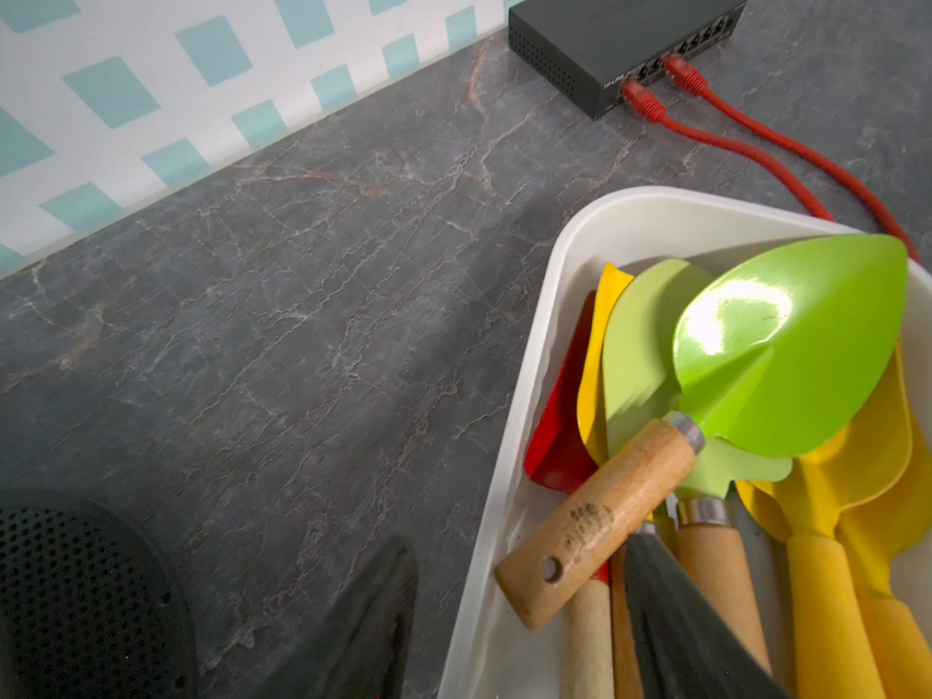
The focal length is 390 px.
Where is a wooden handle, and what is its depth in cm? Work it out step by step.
Location: (546, 569)
Edges: (511, 604), (681, 434)
Span in pixels = √((681 - 511)² + (604 - 434)²) = 240 px
Physical span ≈ 8.3 cm
Distance = focal length × physical span / span in pixels = 390 × 8.3 / 240 = 13.5 cm
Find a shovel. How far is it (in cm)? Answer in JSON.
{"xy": [786, 336], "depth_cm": 16.2}
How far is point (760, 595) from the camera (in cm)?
16.4
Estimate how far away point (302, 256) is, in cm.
23.2
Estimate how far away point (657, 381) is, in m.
0.17
